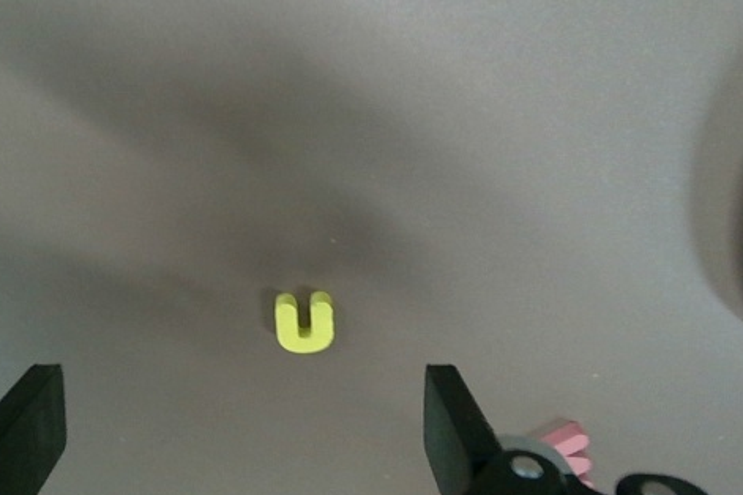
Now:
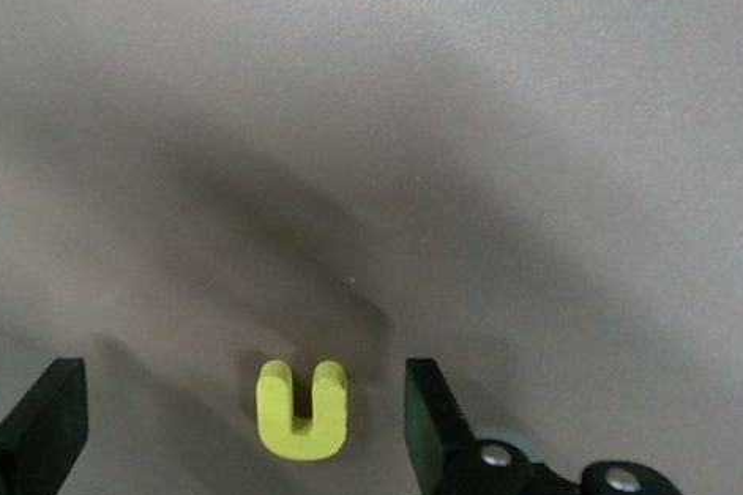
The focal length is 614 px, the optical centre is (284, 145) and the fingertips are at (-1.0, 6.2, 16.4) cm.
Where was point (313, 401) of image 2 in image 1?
[311, 316]
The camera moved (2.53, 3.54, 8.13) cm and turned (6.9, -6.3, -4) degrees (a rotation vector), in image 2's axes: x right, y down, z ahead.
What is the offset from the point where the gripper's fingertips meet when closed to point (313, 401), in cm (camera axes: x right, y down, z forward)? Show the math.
Same point in image 1: (311, 316)
Lens distortion: small
With the camera's turn undone = (311, 316) rotated by (-6.9, 6.3, 4) degrees = (367, 405)
Parallax in x = 367 − 313 = 54 px
Pixels from centre = 367 − 284 = 83 px
Depth = (focal length × move right − pixels from centre × move ahead) ÷ parallax = (614 × 2.53 − 83 × 8.13) ÷ 54 = (1553.42 − 674.79) ÷ 54 = 878.63 ÷ 54 = 16.3 cm
Right of the camera = (x − centre x) × depth ÷ focal length = (313 − 284) × 16.3 ÷ 614 = 0.8 cm
Down from the camera = (y − centre y) × depth ÷ focal length = (401 − 145) × 16.3 ÷ 614 = 6.8 cm
Offset = (right, down, depth) − fingertips = (0.8, 6.8, 16.3) − (-1.0, 6.2, 16.4) = (1.8, 0.6, -0.1) cm
Is that point where the fingertips would close? yes
